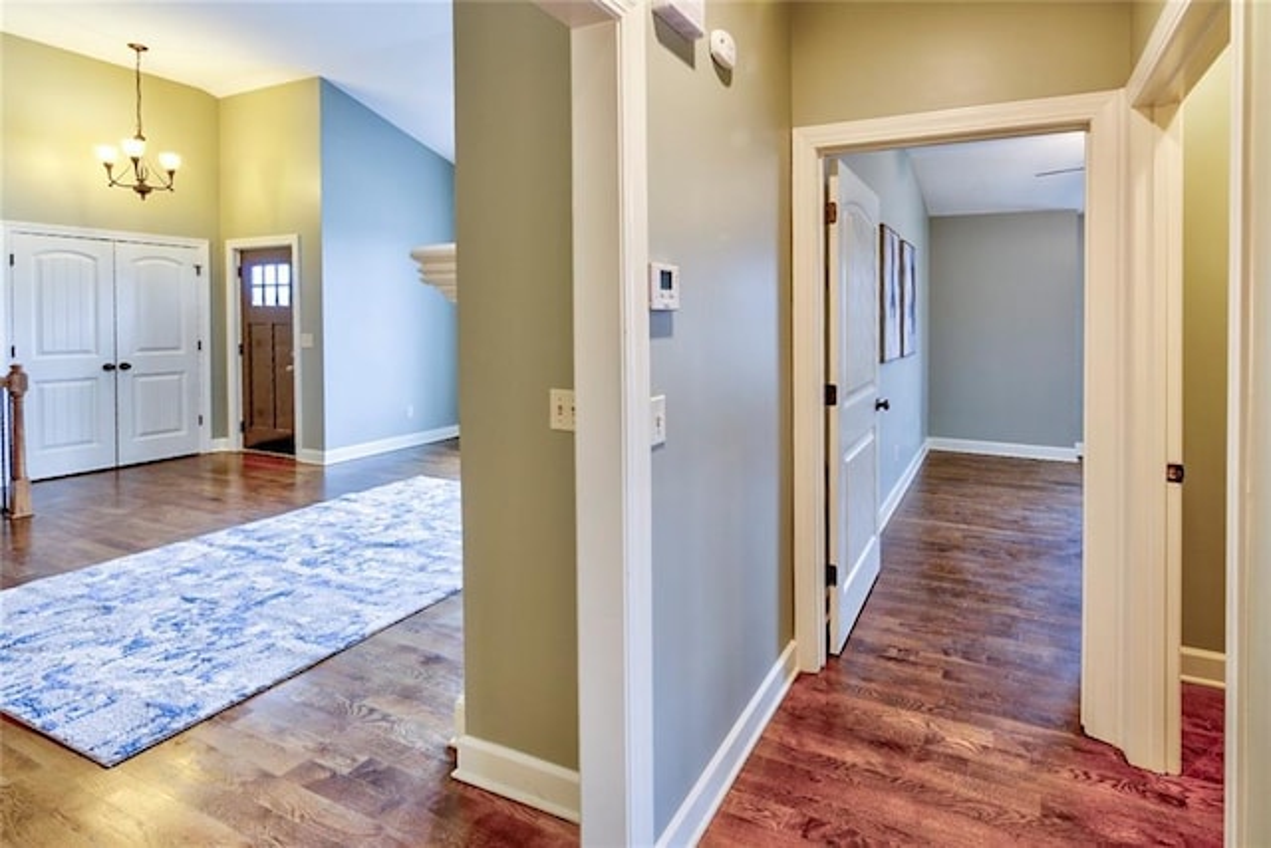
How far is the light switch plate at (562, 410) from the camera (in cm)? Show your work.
Edge pixels: (562, 388), (562, 431)
Physical span ≈ 10.8 cm
Apparent span = 431 - 388 = 43 px
Focal length ≈ 750 px
Distance from the camera = focal length * physical span / apparent span = 750 * 10.8 / 43 = 188.4 cm
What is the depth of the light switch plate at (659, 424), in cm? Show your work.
Edge pixels: (658, 395), (659, 447)
Physical span ≈ 11.8 cm
Apparent span = sqrt((659 - 658)^2 + (447 - 395)^2) = 52 px
Distance from the camera = focal length * physical span / apparent span = 750 * 11.8 / 52 = 170.2 cm
